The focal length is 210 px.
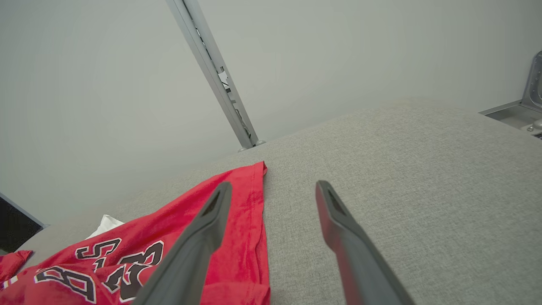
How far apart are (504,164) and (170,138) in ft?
2.55

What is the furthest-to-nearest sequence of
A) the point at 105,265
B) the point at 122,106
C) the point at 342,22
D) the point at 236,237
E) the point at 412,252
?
the point at 122,106, the point at 342,22, the point at 105,265, the point at 236,237, the point at 412,252

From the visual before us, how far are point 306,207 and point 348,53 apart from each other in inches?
21.48

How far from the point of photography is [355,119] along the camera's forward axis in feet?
1.28

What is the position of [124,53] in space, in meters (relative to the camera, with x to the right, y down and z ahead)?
(-0.404, -0.321, 0.561)

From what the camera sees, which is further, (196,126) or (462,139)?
(196,126)

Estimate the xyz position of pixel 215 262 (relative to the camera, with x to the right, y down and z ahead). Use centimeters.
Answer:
(-5.7, 9.6, 21.4)

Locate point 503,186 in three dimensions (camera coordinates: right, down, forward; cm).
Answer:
(22.0, 1.6, 18.6)

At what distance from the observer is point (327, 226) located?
0.09 meters

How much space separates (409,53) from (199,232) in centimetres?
76.3

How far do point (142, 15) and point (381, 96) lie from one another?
717 millimetres

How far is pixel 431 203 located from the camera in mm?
196

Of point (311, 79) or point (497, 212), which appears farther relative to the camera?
point (311, 79)

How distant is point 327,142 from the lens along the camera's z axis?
34.6 cm

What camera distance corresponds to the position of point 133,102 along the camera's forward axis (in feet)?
2.08

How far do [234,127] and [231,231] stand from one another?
1.697 feet

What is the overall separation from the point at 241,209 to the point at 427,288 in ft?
0.64

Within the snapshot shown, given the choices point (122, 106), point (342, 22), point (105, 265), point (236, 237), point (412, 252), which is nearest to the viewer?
point (412, 252)

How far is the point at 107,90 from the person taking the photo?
0.61 metres

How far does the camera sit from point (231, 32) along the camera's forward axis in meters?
0.56

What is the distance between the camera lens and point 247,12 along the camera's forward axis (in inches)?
20.98

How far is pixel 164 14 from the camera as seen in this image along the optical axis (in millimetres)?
520

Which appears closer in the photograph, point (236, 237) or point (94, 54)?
point (236, 237)
